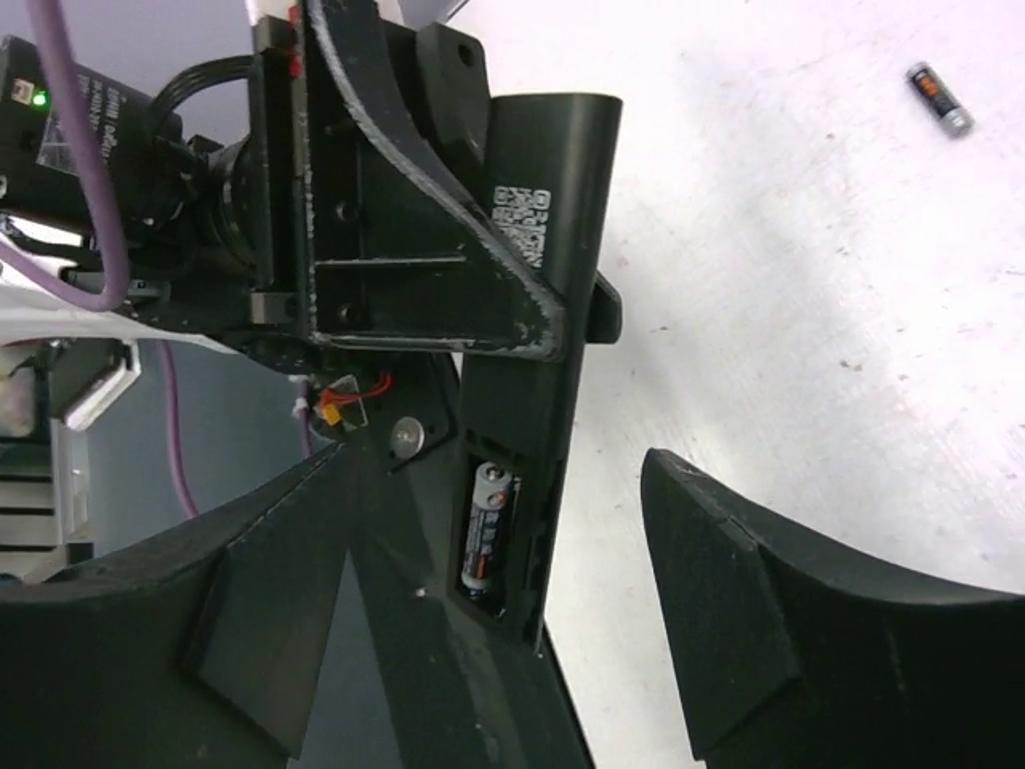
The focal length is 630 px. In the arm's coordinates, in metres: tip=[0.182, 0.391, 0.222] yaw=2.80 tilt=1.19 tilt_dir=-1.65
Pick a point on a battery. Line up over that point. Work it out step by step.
Battery: at (923, 79)
Spot straight below the gripper: (538, 469)
Gap right in the picture ≈ 0.112 m
Gap up in the picture ≈ 0.204 m
Picture right, in the arm's axes = (cos(yaw), sin(yaw)) = (cos(2.80), sin(2.80)) = (-0.942, 0.335)
Picture up, in the arm's axes = (-sin(yaw), cos(yaw)) = (-0.335, -0.942)
Move = gap right × picture right + gap up × picture up = 0.112 × (-0.942, 0.335) + 0.204 × (-0.335, -0.942) = (-0.174, -0.155) m
Goal = tip + move = (0.182, 0.391) + (-0.174, -0.155) = (0.008, 0.236) m
Distance to move = √((-0.174)² + (-0.155)²) = 0.233 m
Lined up to begin with (within 0.02 m)? 0.233 ≥ 0.02, so no
